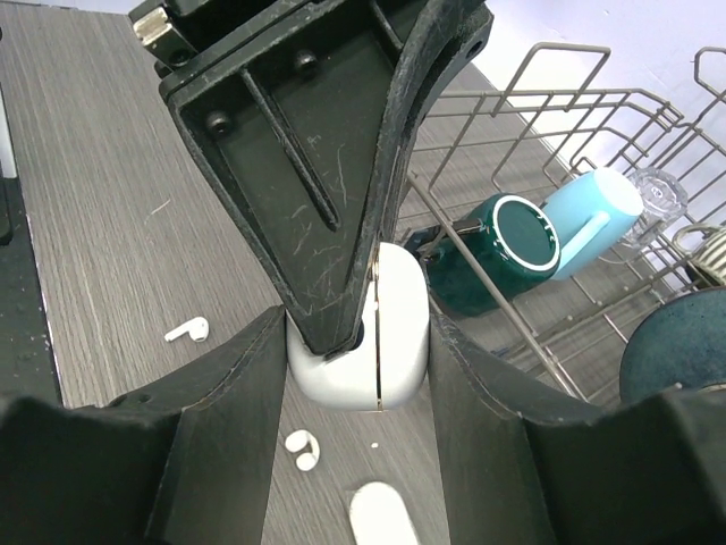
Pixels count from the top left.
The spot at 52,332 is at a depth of 30.9 cm.
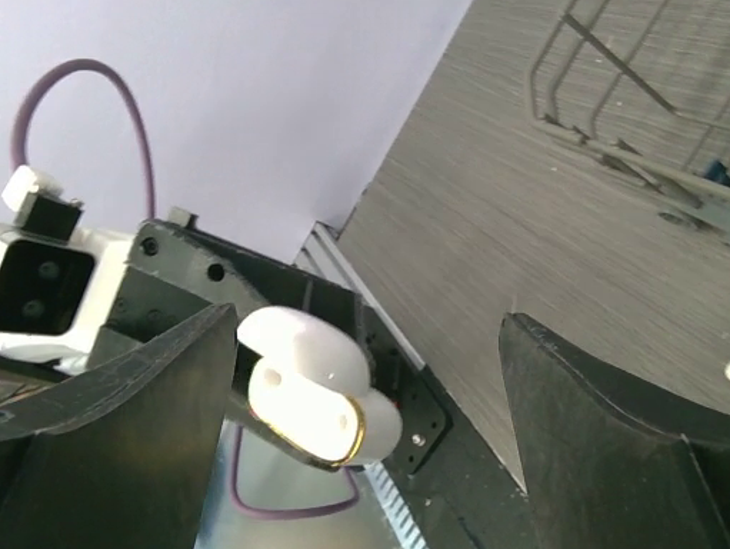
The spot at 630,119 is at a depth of 43.0 cm.
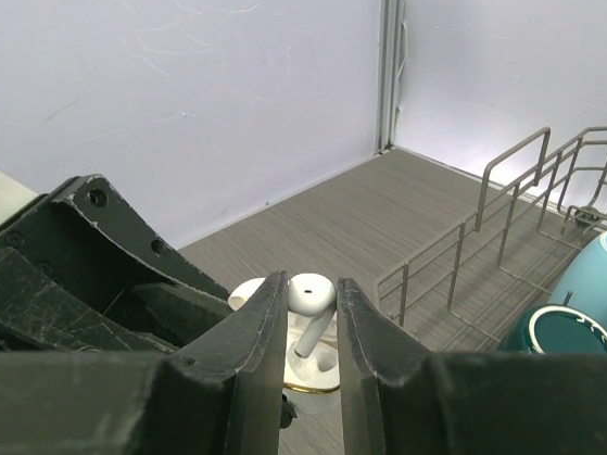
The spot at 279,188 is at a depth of 82.6 cm.
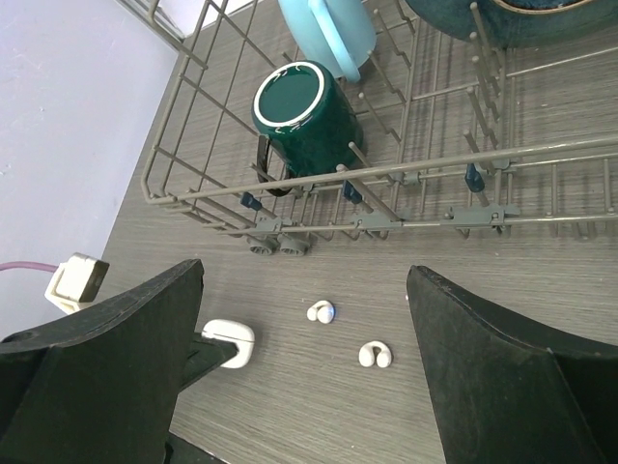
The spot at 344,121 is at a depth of 34.4 cm.
